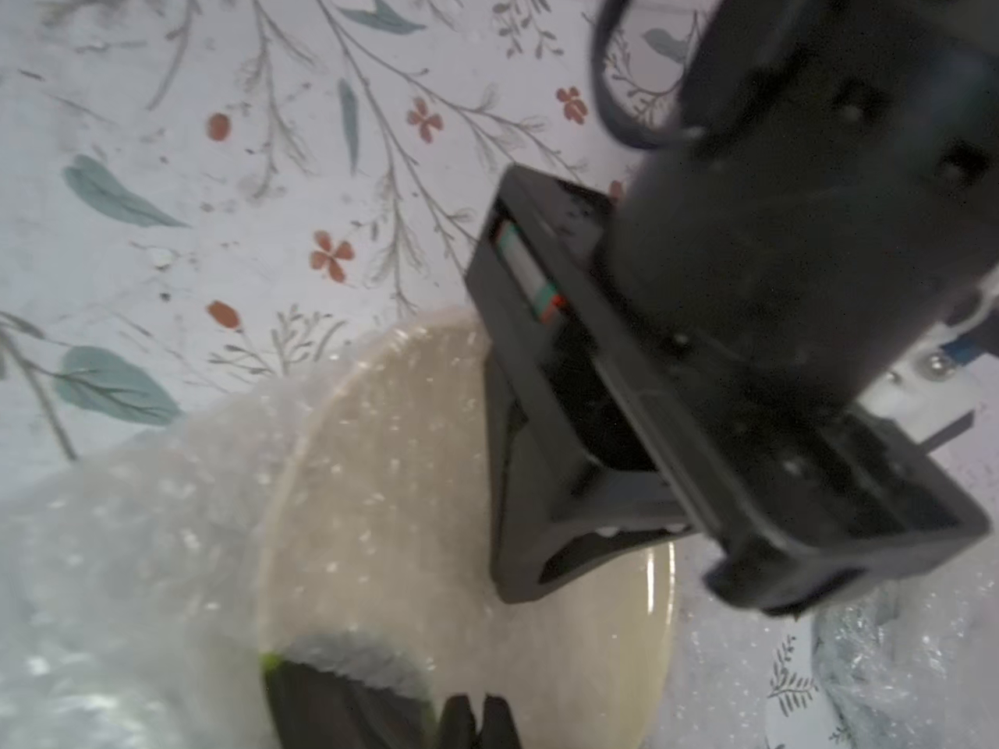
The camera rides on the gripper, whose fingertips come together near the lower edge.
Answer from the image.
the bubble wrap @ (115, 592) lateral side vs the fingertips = left
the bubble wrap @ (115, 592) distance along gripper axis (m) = 0.030
